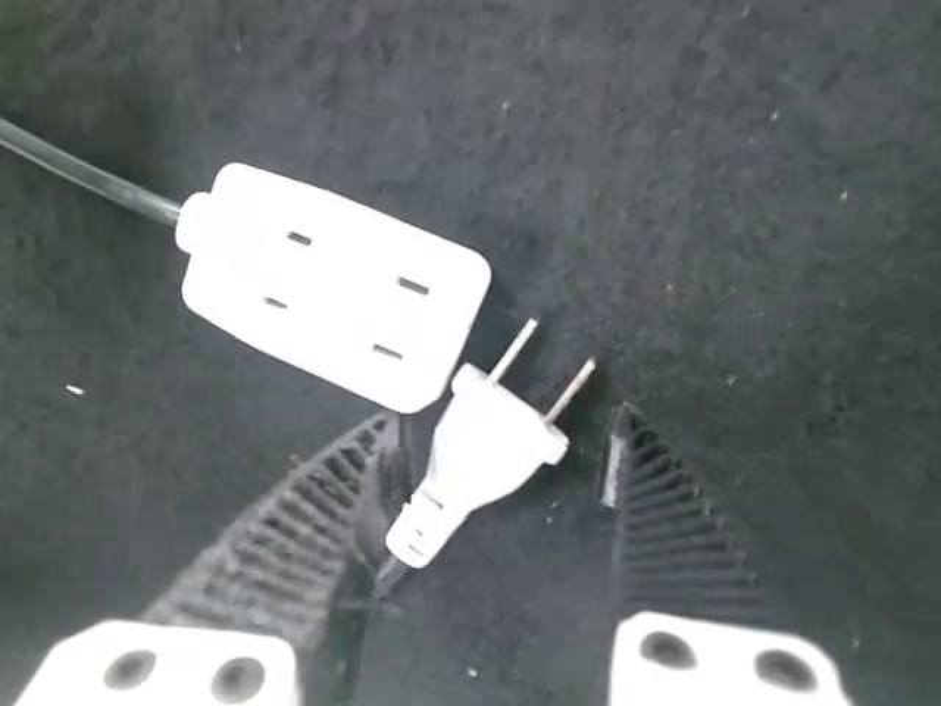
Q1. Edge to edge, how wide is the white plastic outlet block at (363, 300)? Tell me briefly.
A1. About 3.2 cm across.

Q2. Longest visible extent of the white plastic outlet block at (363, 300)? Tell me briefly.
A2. Estimated 5.9 cm.

